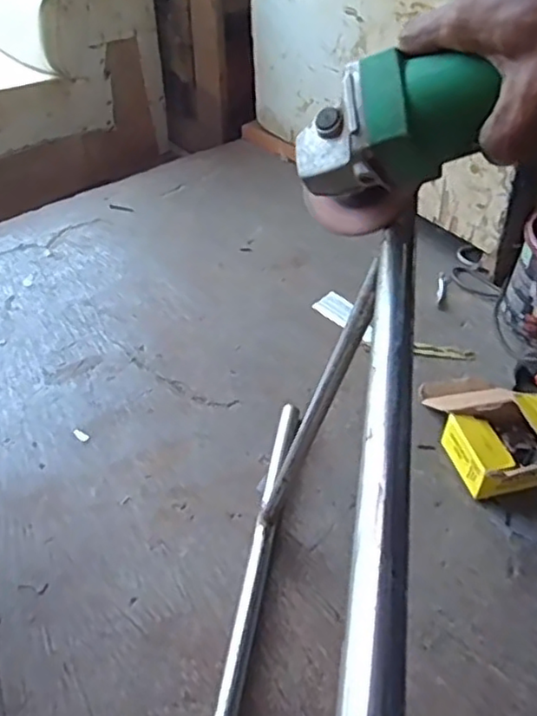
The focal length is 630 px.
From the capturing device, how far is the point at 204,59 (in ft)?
4.305

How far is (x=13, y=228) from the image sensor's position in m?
1.098

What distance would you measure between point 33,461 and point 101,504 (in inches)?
4.29

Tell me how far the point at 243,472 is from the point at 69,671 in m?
0.262

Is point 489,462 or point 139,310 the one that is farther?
point 139,310

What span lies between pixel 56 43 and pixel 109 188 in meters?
0.335

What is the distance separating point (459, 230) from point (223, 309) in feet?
1.268

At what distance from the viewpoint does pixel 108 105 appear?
1.345 metres

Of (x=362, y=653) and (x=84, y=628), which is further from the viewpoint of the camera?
(x=84, y=628)

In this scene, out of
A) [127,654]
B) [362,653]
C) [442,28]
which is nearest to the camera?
[362,653]

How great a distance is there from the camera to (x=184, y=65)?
1.365m

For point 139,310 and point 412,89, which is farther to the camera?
point 139,310

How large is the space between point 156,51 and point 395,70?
3.968ft

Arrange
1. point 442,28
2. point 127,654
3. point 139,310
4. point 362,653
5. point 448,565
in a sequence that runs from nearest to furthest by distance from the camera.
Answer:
1. point 362,653
2. point 442,28
3. point 127,654
4. point 448,565
5. point 139,310

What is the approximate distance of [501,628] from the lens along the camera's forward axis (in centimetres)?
66.3

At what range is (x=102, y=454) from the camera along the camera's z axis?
786 millimetres

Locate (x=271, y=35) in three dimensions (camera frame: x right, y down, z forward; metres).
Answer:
(0.008, -0.598, 1.101)

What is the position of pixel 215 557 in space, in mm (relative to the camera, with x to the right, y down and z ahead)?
(-58, 203, 703)

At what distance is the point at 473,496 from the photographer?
75.6cm

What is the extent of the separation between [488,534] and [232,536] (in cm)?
27.1

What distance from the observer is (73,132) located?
131.9cm

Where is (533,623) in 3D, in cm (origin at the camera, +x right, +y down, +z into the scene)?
(24.7, 24.4, 66.8)

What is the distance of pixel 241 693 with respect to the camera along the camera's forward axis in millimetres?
608
